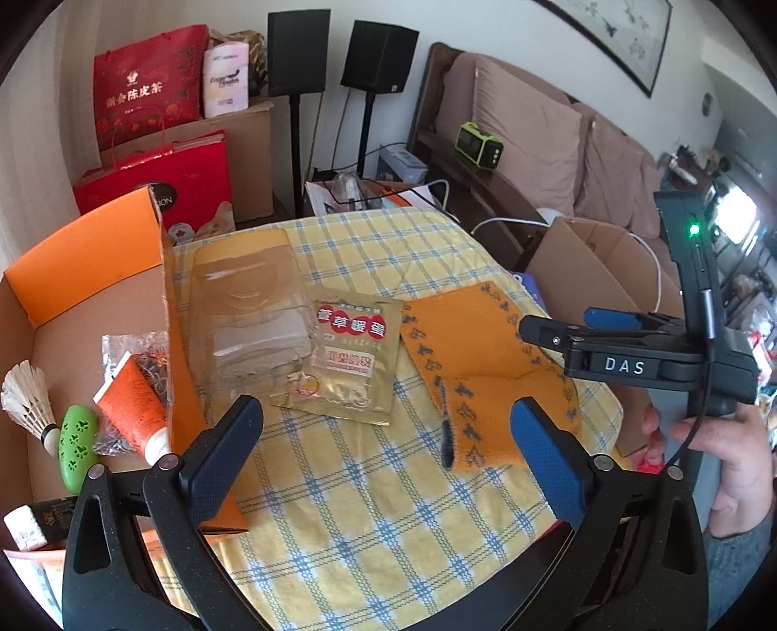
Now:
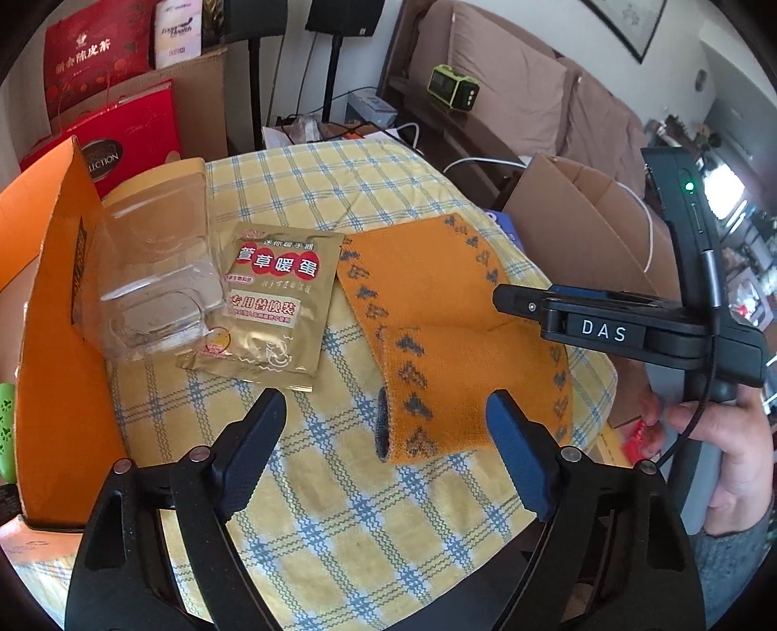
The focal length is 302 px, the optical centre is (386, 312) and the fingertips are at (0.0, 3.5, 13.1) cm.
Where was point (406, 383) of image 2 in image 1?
[463, 417]
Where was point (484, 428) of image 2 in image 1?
[515, 447]
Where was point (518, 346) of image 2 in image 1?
[539, 389]
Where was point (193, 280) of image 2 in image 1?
[285, 336]
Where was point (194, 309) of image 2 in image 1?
[286, 359]
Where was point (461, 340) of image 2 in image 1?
[498, 386]
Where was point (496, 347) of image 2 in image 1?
[523, 391]
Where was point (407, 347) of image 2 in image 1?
[462, 392]
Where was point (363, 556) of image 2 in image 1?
[425, 548]
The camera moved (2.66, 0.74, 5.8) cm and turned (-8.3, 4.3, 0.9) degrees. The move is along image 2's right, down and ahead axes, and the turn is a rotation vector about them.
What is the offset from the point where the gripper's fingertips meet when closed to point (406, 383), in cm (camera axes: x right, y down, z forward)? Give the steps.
Same point in image 1: (463, 417)
Lens distortion: too large to triangulate
Depth by eye ≈ 13.0 cm
Right of the camera = (x - centre x) * depth / focal length = (406 - 386) * 13.0 / 302 = 0.9 cm
Down from the camera = (y - centre y) * depth / focal length = (383 - 312) * 13.0 / 302 = 3.1 cm
From the fingertips = (right, down, depth) - fingertips = (0.9, 3.1, 13.0) - (0.0, 3.5, 13.1) = (0.9, -0.4, -0.1) cm
Would closing now pinch that exact spot? yes
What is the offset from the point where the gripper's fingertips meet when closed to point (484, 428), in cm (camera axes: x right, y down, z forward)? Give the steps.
Same point in image 1: (515, 447)
Lens distortion: too large to triangulate
Depth by eye ≈ 12.8 cm
Right of the camera ≈ 4.6 cm
Down from the camera ≈ 5.4 cm
From the fingertips = (right, down, depth) - fingertips = (4.6, 5.4, 12.8) - (0.0, 3.5, 13.1) = (4.6, 1.9, -0.3) cm
Would closing now pinch that exact spot? maybe
